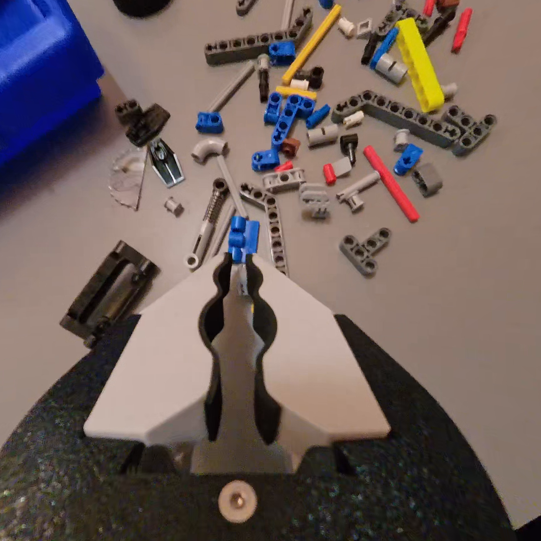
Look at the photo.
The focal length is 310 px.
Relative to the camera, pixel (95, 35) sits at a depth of 0.20 meters.
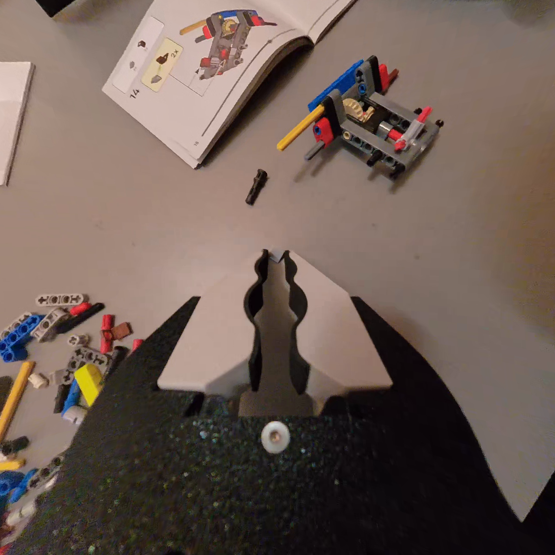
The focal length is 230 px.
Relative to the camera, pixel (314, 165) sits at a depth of 0.16 meters.
